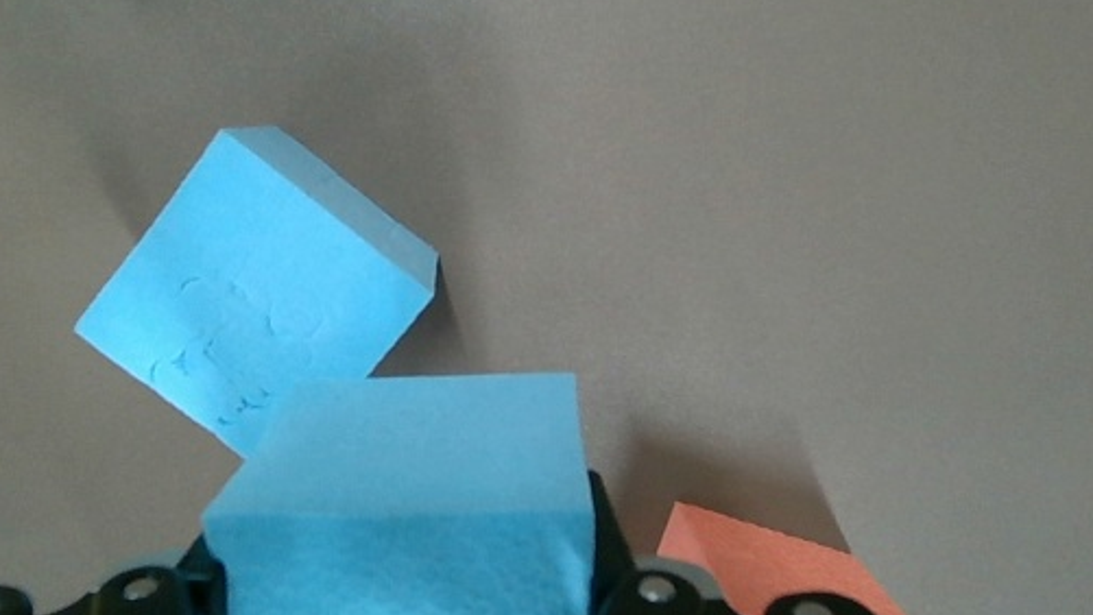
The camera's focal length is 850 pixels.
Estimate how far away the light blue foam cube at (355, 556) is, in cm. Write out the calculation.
True size ≈ 5.6 cm
Opposite edges: (214, 556), (594, 556)
Apparent size = 594 - 214 = 380 px
Depth = focal length × true size / apparent size = 850 × 5.6 / 380 = 12.5 cm
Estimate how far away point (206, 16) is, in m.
0.244
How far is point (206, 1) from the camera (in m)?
0.244
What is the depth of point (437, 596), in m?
0.120
